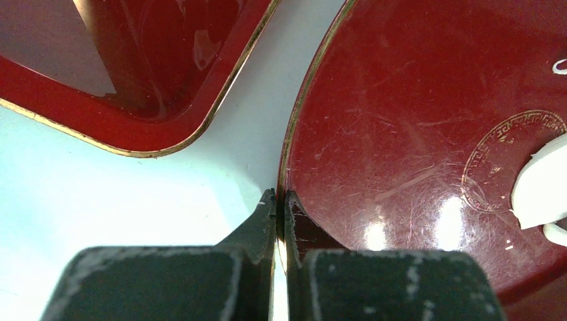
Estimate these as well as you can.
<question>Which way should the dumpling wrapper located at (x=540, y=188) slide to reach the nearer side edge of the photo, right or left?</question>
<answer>right</answer>
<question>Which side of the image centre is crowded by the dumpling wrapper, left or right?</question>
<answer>right</answer>
